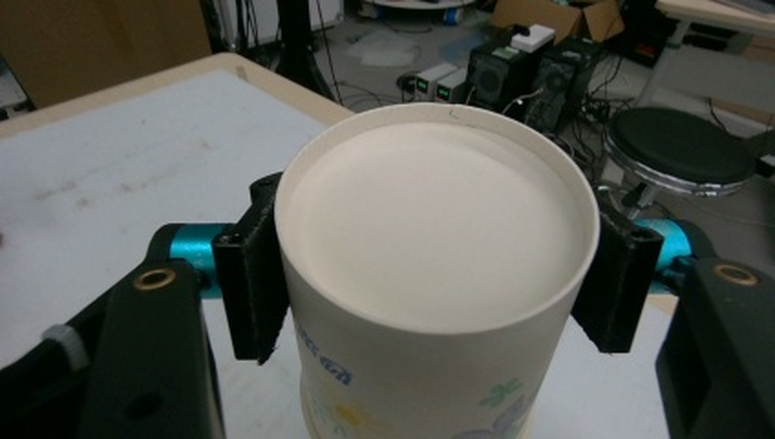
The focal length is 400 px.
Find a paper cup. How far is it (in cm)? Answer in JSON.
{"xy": [437, 207], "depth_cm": 8.6}
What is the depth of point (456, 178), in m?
0.09
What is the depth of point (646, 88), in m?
1.46
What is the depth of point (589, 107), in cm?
181.7
